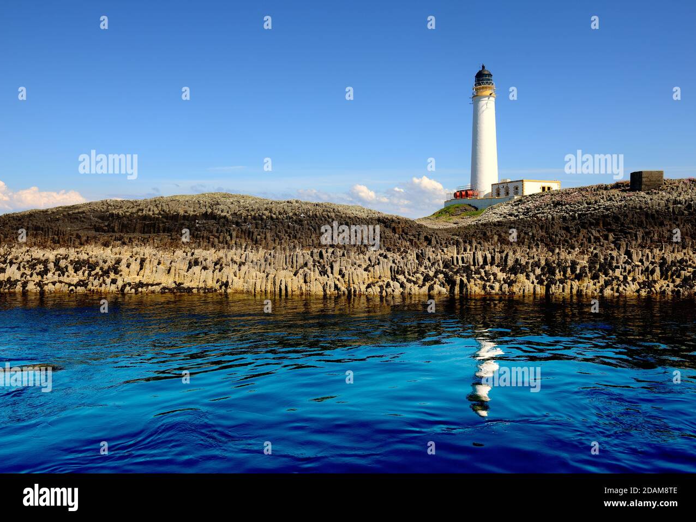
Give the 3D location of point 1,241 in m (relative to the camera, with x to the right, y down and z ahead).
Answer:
(-28.34, -1.56, 42.96)

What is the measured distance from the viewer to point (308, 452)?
30.2 feet

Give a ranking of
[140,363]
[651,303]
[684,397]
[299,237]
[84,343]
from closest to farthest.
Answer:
[684,397], [140,363], [84,343], [651,303], [299,237]

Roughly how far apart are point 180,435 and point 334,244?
33.2 metres

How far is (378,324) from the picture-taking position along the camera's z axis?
23713 millimetres

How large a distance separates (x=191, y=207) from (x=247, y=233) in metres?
9.52

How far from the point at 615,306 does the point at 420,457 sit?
24.5 meters

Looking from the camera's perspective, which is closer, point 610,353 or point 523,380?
point 523,380

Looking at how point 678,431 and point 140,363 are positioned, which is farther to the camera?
point 140,363

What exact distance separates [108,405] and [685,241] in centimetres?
4122

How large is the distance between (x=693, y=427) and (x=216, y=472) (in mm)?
9248

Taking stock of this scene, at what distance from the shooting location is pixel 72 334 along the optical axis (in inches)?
829

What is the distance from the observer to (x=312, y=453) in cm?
917

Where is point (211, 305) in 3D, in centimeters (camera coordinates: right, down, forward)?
(-772, 250, 2960)

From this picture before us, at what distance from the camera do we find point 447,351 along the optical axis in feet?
59.7

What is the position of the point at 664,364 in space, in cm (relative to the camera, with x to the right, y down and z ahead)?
(976, 320, 1611)

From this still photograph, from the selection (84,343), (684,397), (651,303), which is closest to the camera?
(684,397)

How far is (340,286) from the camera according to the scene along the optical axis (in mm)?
35127

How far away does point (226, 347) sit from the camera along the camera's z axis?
1896cm

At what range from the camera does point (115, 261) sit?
37.9 m

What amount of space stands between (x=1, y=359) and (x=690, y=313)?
29.8 m

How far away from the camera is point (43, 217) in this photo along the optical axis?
47.8 meters

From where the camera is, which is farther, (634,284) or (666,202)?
(666,202)
